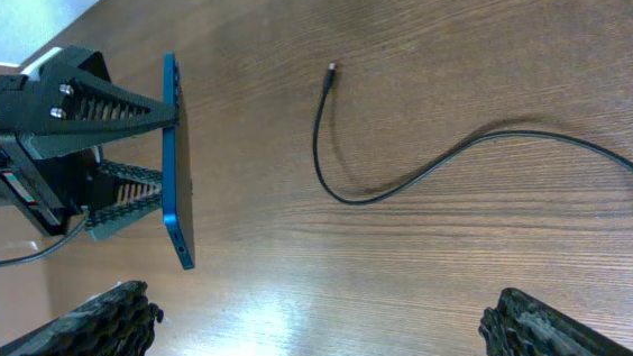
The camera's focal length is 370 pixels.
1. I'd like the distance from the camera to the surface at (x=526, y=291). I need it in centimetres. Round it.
The surface at (x=526, y=291) sits about 29 centimetres away.
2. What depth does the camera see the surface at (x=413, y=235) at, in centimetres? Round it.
About 34 centimetres from the camera.
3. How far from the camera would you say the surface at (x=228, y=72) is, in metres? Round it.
Looks like 0.47 metres.
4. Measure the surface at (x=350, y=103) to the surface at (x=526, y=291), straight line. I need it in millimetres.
That's roughly 227 millimetres.
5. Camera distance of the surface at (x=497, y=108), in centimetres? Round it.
It's about 29 centimetres away.
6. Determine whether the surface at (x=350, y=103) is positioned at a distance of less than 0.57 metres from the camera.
yes
